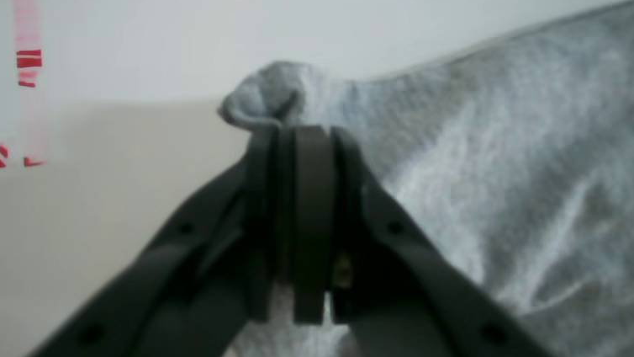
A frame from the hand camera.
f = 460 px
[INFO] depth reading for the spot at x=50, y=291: 16 centimeters
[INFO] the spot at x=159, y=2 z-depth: 17 centimeters
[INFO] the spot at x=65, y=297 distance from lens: 16 centimeters
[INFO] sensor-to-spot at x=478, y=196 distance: 15 centimeters
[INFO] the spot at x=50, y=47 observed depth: 17 centimeters
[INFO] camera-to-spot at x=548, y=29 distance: 16 centimeters
